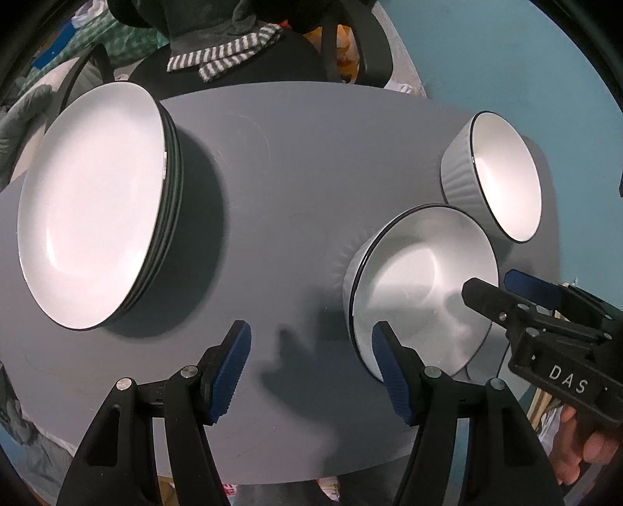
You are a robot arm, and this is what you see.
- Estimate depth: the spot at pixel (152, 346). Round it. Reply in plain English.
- The distance from the camera to the spot at pixel (152, 346) is 15 cm.
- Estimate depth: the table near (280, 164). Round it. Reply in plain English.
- The distance from the camera to the table near (280, 164) is 15 cm.
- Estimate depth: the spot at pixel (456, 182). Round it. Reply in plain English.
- The distance from the camera to the spot at pixel (456, 182) is 15 cm.
